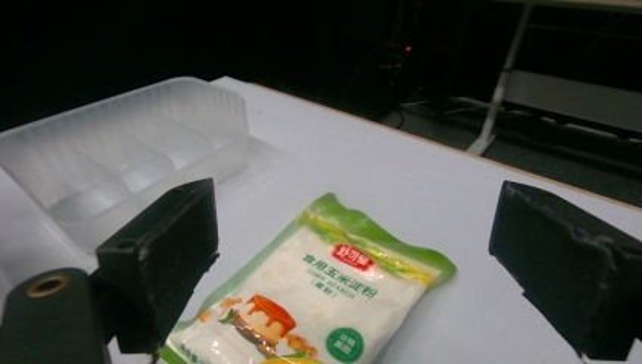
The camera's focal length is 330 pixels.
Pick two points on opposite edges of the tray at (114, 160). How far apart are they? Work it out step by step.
Real size ≈ 25.2 cm
Edges: (34, 196), (247, 128)
Size in the image = √((247 − 34)² + (196 − 128)²) = 224 px
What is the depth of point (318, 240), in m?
0.32
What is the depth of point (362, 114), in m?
1.85
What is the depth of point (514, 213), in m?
0.08
